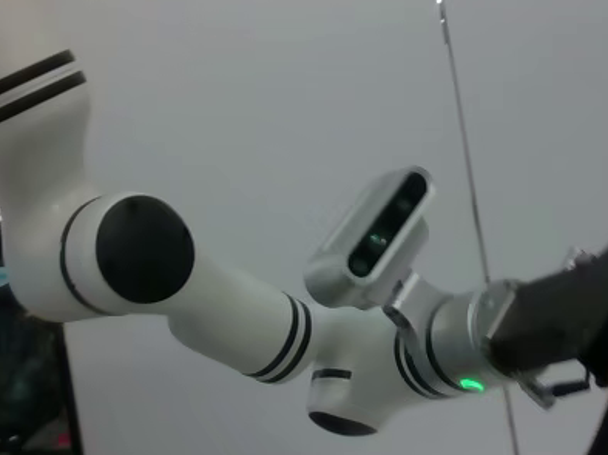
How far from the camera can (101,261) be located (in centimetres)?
48.3

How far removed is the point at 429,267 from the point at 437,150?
111 mm

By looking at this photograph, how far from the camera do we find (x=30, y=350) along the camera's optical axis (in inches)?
148.86

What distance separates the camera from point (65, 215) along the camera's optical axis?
1.680 ft

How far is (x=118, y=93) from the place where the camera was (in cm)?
86.6

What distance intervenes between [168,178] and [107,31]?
14.4 centimetres

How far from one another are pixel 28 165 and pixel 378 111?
427mm

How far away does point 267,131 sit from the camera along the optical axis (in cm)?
86.8

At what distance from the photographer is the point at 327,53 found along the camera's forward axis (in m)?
0.861

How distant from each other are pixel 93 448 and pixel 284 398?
0.176 metres

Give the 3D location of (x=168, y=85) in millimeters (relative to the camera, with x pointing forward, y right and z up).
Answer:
(865, -124, 131)

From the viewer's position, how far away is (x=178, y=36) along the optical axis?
2.826 feet

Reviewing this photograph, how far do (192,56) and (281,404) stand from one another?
1.083ft

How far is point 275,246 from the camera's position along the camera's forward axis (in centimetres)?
87.6

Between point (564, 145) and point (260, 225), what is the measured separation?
11.65 inches

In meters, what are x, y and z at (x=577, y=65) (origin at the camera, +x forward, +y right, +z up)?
(0.860, 0.257, 0.152)

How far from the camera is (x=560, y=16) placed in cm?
85.7

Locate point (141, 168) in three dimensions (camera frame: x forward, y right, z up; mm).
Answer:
(871, -149, 54)
